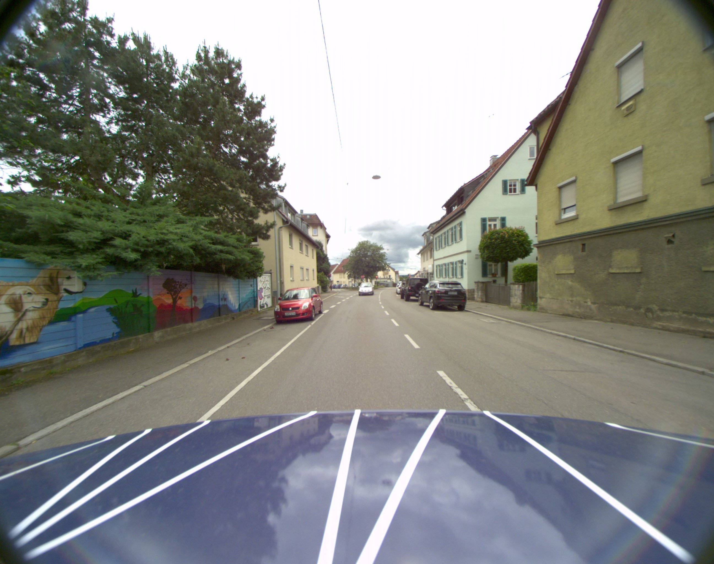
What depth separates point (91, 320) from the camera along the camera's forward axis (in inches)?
215

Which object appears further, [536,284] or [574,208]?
[536,284]

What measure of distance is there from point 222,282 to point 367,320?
6.49 metres

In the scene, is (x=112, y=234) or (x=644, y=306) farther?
(x=644, y=306)

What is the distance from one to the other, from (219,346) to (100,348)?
249 cm

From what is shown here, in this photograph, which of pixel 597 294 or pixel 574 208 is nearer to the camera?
pixel 597 294

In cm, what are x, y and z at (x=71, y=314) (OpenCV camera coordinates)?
(-580, 59, 507)

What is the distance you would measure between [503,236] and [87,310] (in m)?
18.5

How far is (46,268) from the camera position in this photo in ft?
15.0

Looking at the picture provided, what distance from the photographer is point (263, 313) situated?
14.9 m

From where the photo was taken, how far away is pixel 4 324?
4138 millimetres

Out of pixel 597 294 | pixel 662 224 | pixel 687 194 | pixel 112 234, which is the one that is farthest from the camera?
pixel 597 294

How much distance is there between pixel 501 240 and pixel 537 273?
11.9 ft

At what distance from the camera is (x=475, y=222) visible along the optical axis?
734 inches

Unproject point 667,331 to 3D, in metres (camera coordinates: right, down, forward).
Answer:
(8.18, 1.25, 6.64)

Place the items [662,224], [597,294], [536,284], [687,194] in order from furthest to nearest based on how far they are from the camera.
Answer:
[536,284] > [597,294] > [662,224] > [687,194]

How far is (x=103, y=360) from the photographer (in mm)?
5598

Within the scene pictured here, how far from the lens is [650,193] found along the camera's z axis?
6.98 m

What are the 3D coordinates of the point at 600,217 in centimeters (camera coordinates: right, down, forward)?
(813, -225, 840)

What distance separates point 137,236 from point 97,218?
1279mm

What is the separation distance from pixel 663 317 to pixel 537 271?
6470 millimetres

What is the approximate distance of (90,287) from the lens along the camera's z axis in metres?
4.91

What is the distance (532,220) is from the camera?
60.5ft
